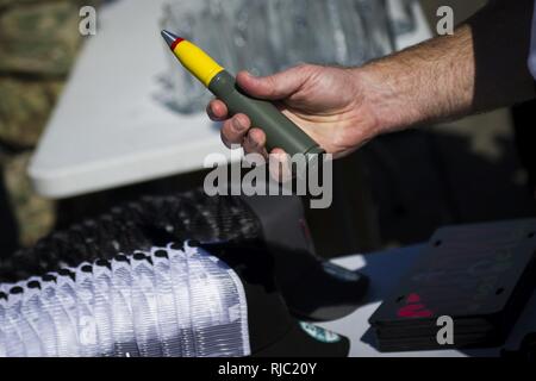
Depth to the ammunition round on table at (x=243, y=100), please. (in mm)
approximately 1491 mm
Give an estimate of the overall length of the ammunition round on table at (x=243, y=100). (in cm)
approximately 18.5 cm
